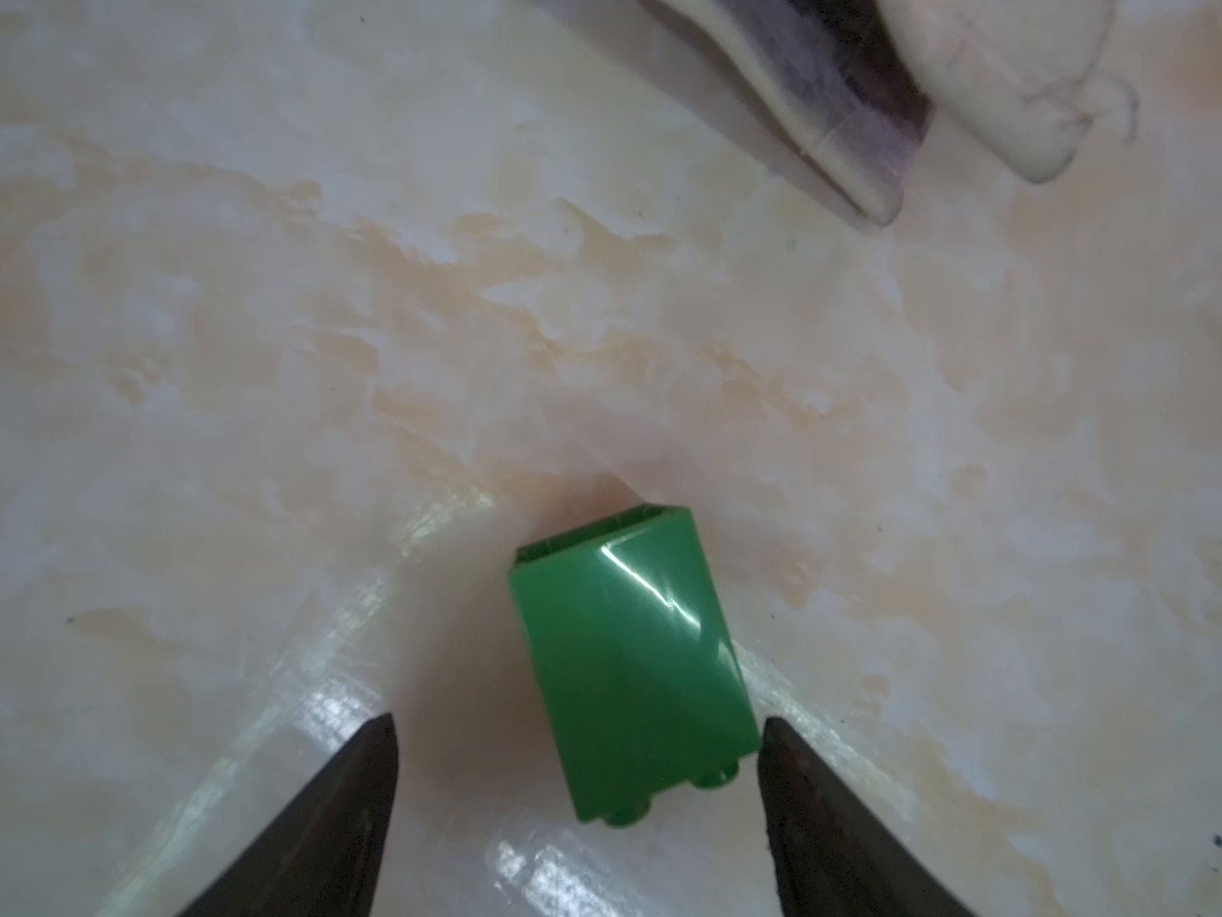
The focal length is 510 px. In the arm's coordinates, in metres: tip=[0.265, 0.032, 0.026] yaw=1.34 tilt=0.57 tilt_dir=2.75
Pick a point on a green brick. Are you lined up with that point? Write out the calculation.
Green brick: at (627, 659)
Spot straight below the gripper: (577, 739)
Gap right in the picture ≈ 0.006 m
Gap up in the picture ≈ 0.017 m
Picture right, in the arm's axes = (cos(yaw), sin(yaw)) = (cos(1.34), sin(1.34)) = (0.229, 0.973)
Picture up, in the arm's axes = (-sin(yaw), cos(yaw)) = (-0.973, 0.229)
Move = gap right · picture right + gap up · picture up = 0.006 · (0.229, 0.973) + 0.017 · (-0.973, 0.229) = (-0.015, 0.010) m
New position = tip + move = (0.265, 0.032) + (-0.015, 0.010) = (0.250, 0.042) m
Length of the move = √((-0.015)² + 0.010²) = 0.018 m
Lined up (within 0.02 m)? 0.018 < 0.02, so yes
